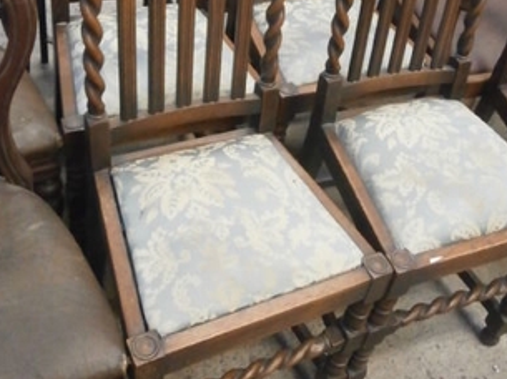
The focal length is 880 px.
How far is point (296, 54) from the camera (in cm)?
177.1
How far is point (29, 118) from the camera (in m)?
1.543
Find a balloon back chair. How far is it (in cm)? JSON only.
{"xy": [24, 271], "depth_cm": 127.0}
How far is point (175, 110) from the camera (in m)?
1.525
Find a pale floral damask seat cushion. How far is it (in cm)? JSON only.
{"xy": [225, 231], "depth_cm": 137.5}
